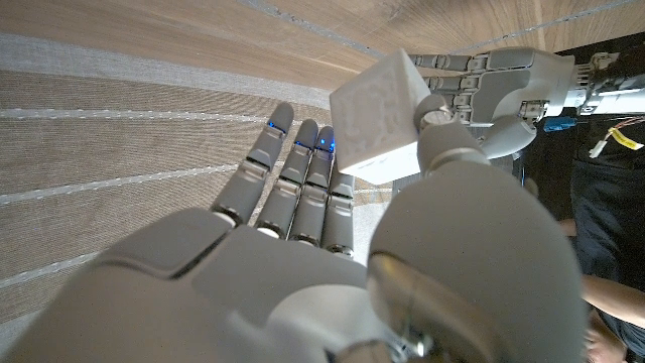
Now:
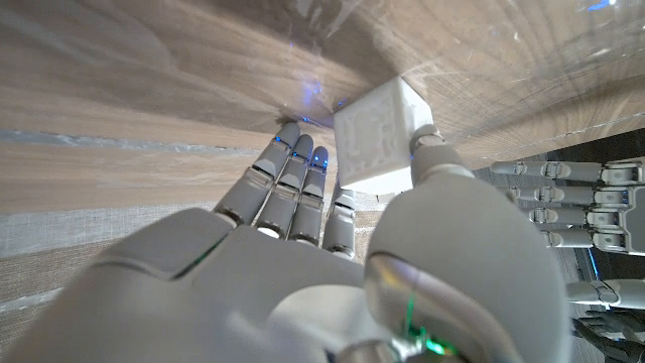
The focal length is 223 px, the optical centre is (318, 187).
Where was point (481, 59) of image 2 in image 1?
out of view
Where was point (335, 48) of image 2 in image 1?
out of view
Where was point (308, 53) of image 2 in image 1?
out of view
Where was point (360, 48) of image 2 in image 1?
out of view
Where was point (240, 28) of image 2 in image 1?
out of view
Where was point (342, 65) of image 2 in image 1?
out of view
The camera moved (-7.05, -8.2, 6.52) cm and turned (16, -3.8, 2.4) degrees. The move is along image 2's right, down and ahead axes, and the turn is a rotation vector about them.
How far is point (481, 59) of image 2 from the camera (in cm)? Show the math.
In image 1: out of view, so can't triangulate
Depth by eye ~ 12.7 cm
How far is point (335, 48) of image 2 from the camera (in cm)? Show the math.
In image 1: out of view, so can't triangulate
Depth by eye ~ 10.3 cm
